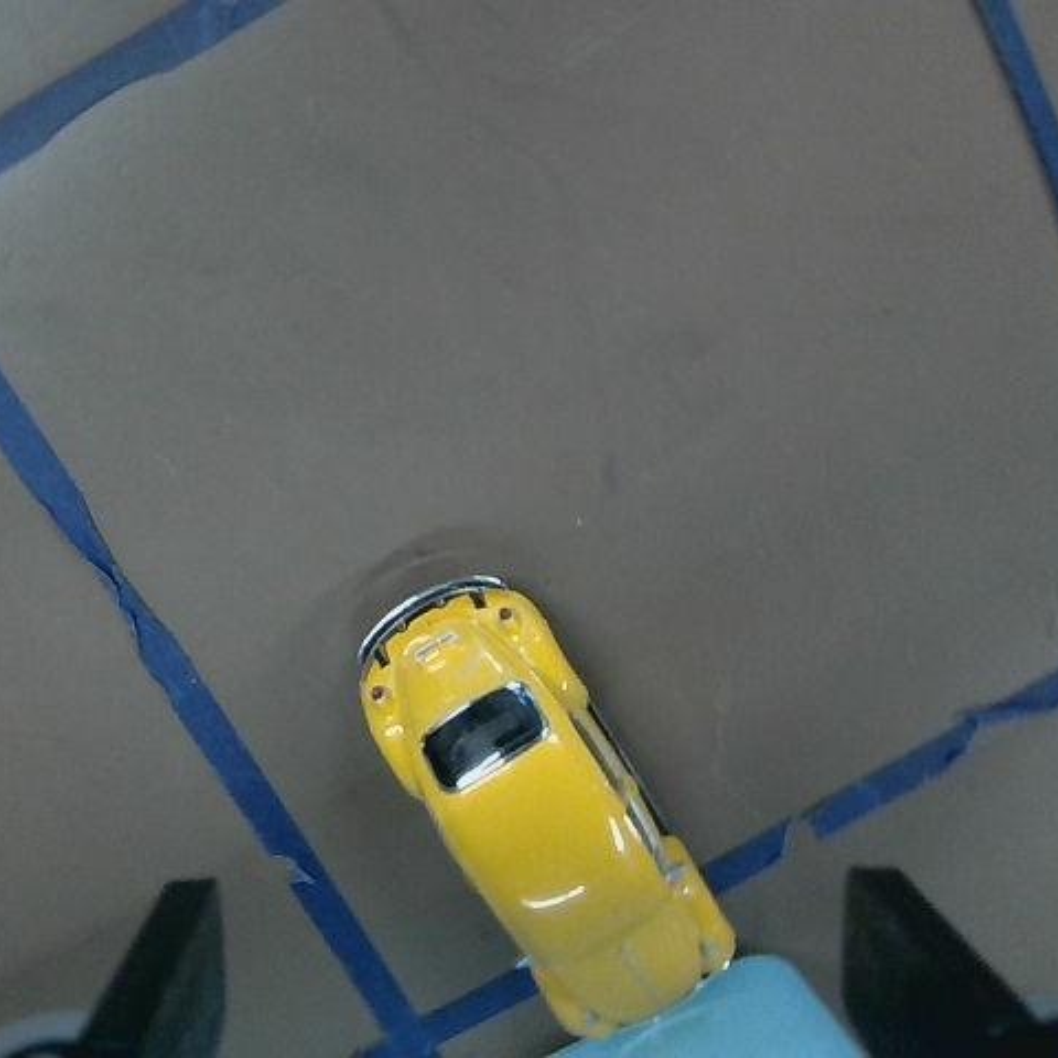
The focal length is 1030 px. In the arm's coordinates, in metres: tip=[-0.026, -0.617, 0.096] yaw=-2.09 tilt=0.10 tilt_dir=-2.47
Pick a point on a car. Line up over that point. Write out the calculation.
Car: pixel (486, 726)
Where the gripper would land: (480, 757)
Offset right in the image ≈ 0.002 m
Offset up in the image ≈ 0.006 m
Image right, in the arm's axes = (cos(yaw), sin(yaw)) = (cos(-2.09), sin(-2.09)) = (-0.496, -0.868)
Image up, in the arm's axes = (-sin(yaw), cos(yaw)) = (0.868, -0.496)
Move = offset right · image right + offset up · image up = 0.002 · (-0.496, -0.868) + 0.006 · (0.868, -0.496) = (0.004, -0.005) m
Target = tip + move = (-0.026, -0.617) + (0.004, -0.005) = (-0.022, -0.622) m
Distance to move = √(0.004² + (-0.005)²) = 0.006 m
Lined up before the move (within 0.02 m)? 0.006 < 0.02, so yes
